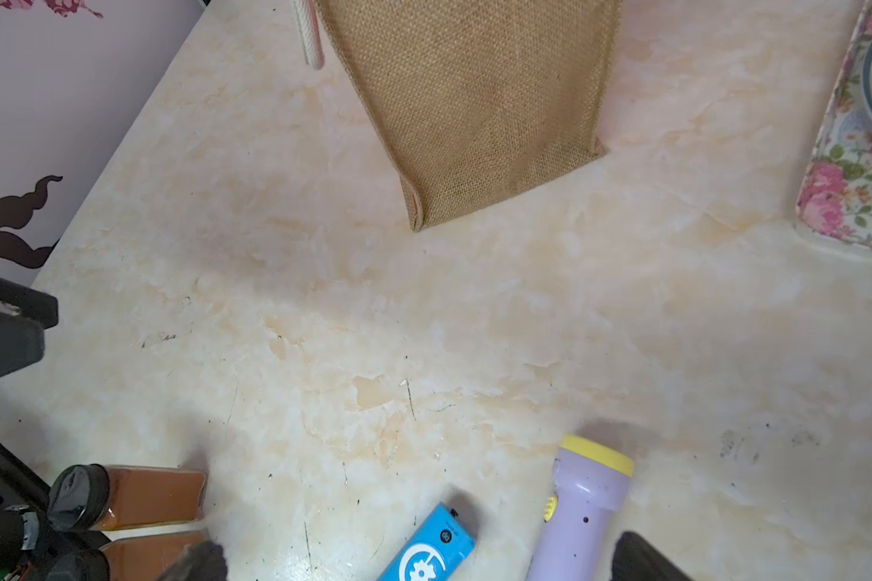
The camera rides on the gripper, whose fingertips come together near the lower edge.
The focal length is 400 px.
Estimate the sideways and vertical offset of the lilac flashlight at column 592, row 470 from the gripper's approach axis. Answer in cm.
Move 10.7 centimetres to the right and 9.4 centimetres down.
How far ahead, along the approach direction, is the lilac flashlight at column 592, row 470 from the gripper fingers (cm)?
Looks like 12.5 centimetres.
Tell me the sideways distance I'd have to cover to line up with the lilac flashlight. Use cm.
About 10.7 centimetres to the right.
